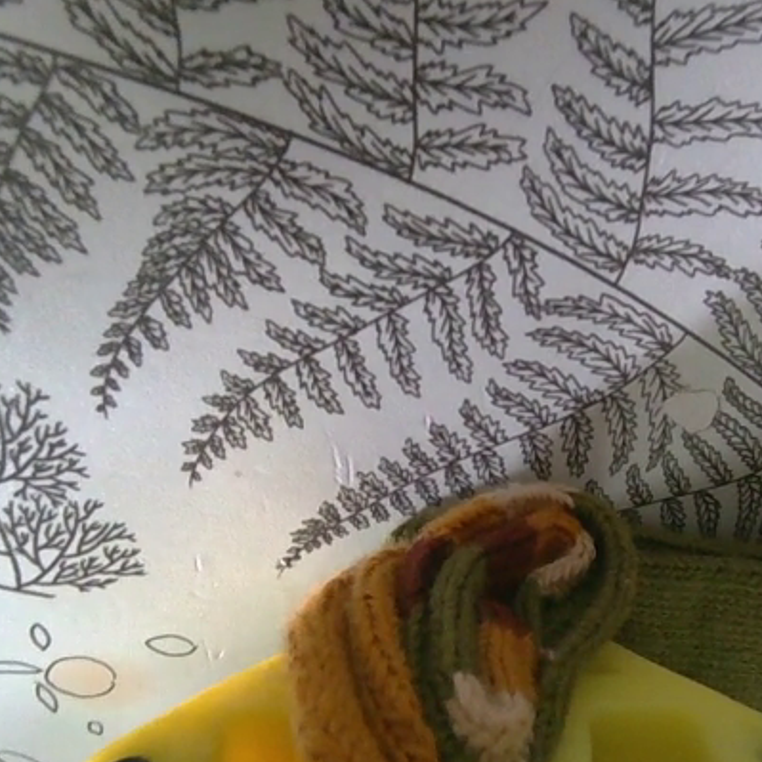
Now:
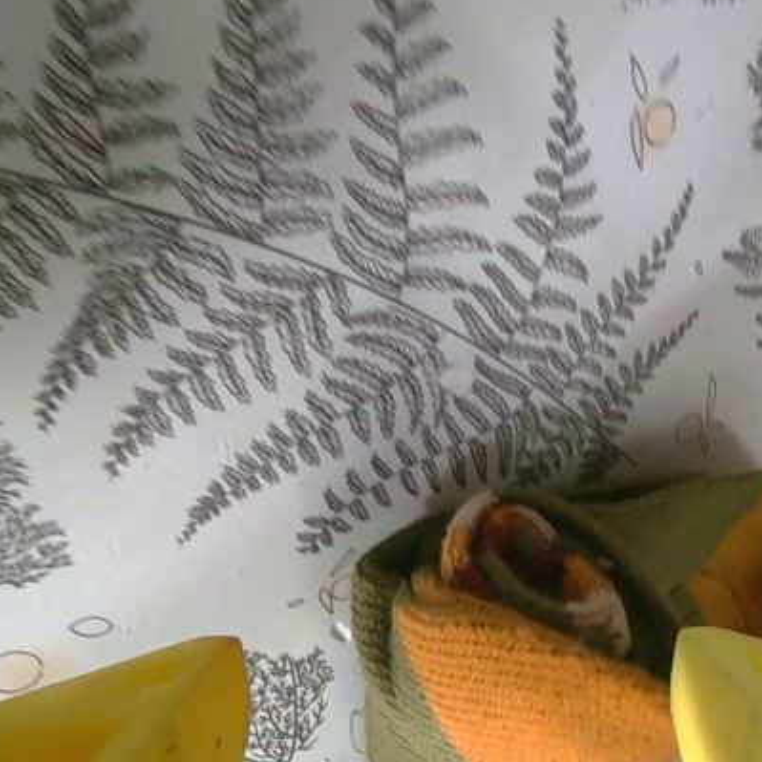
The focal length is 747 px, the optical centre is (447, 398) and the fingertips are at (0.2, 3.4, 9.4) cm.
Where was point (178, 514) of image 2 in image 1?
[278, 536]
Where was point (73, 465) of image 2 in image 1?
[141, 459]
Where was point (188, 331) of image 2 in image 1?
[295, 301]
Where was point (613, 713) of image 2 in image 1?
out of view
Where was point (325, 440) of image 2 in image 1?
[484, 468]
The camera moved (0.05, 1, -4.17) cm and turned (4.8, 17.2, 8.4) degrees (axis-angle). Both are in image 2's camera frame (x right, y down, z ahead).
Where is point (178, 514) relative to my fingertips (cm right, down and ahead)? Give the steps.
In image 1: (278, 536)
Lens distortion: small
Without the rotation = (278, 536) rotated by (-4.8, -17.2, -8.4) degrees = (42, 668)
Shift in y = 668 − 514 = 154 px
Pixels from centre = 668 − 398 = 270 px
Depth = (focal length × move down − pixels from centre × move ahead) / shift = (747 × 1 − 270 × (-4.17)) / 154 = (747 − (-1125.9)) / 154 = 1872.9 / 154 = 12.2 cm
Right of the camera = (x − centre x) × depth / focal length = (178 − 447) × 12.2 / 747 = -4.4 cm
Down from the camera = (y − centre y) × depth / focal length = (514 − 398) × 12.2 / 747 = 1.9 cm
From the fingertips = (right, down, depth) − fingertips = (-4.4, 1.9, 12.2) − (0.2, 3.4, 9.4) = (-4.6, -1.5, 2.8) cm
Between the fingers? no
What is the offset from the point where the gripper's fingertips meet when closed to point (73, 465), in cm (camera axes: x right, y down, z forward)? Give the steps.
In image 1: (141, 459)
Lens distortion: small
Without the rotation = (141, 459) rotated by (-4.8, -17.2, -8.4) degrees = (-154, 614)
Shift in x = -154 − 73 = -227 px
Pixels from centre = -154 − 447 = -601 px
Depth = (focal length × move right − pixels from centre × move ahead) / shift = (747 × 0.05 − (-601) × (-4.17)) / (-227) = (37.35 − 2506.17) / (-227) = -2468.82 / (-227) = 10.9 cm
Right of the camera = (x − centre x) × depth / focal length = (73 − 447) × 10.9 / 747 = -5.5 cm
Down from the camera = (y − centre y) × depth / focal length = (465 − 398) × 10.9 / 747 = 1.0 cm
From the fingertips = (right, down, depth) − fingertips = (-5.5, 1.0, 10.9) − (0.2, 3.4, 9.4) = (-5.7, -2.4, 1.5) cm
Between the fingers? no
